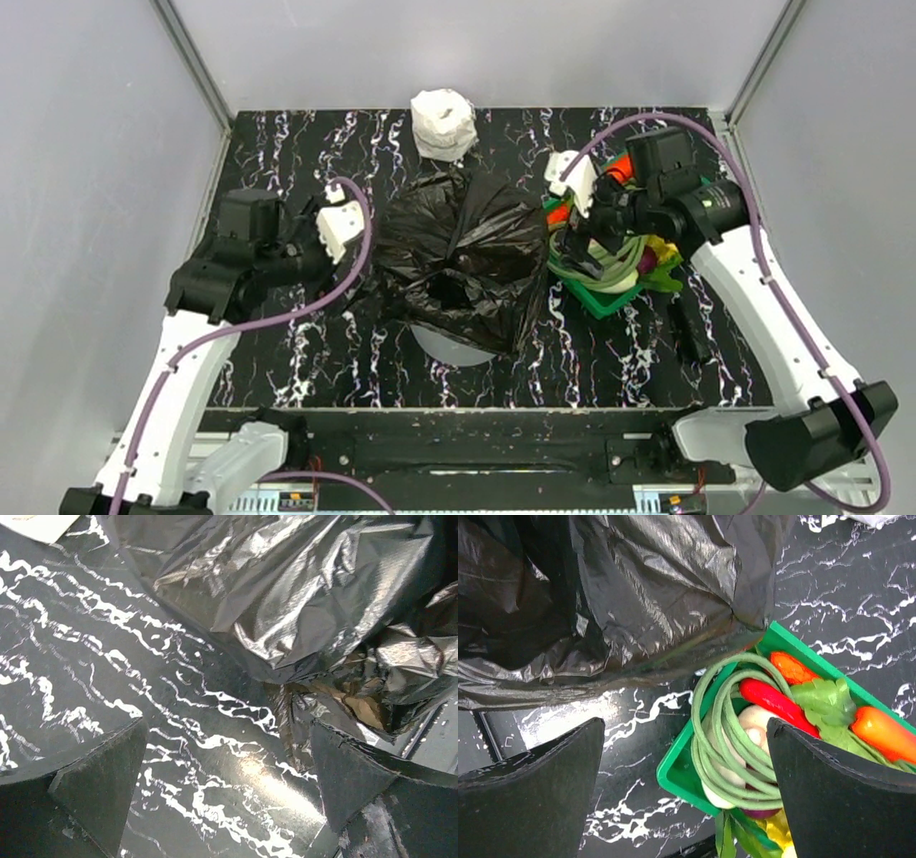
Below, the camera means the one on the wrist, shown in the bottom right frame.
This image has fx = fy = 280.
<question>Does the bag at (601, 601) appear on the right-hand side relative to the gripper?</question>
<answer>No</answer>
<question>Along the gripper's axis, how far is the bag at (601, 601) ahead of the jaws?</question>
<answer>The gripper's remaining advance to be level with the bag at (601, 601) is 0.8 in.</answer>
